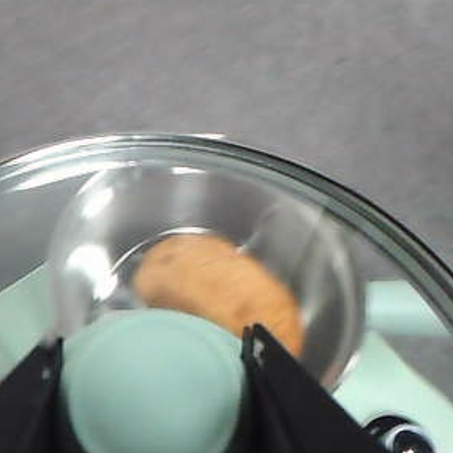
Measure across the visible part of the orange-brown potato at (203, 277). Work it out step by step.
Real size ≈ 4.1 cm
Edges: (142, 256), (300, 311)
Apparent size = √((300 − 142)² + (311 − 256)²) = 167 px
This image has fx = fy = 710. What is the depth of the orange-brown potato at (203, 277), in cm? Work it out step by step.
Depth = focal length × real size ÷ apparent size = 710 × 4.1 ÷ 167 = 17.4 cm
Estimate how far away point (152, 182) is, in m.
0.18
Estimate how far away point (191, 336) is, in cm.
11.1
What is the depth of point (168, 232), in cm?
18.1
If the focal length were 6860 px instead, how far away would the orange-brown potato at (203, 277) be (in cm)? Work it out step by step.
Depth = focal length × real size ÷ apparent size = 6860 × 4.1 ÷ 167 = 168.4 cm
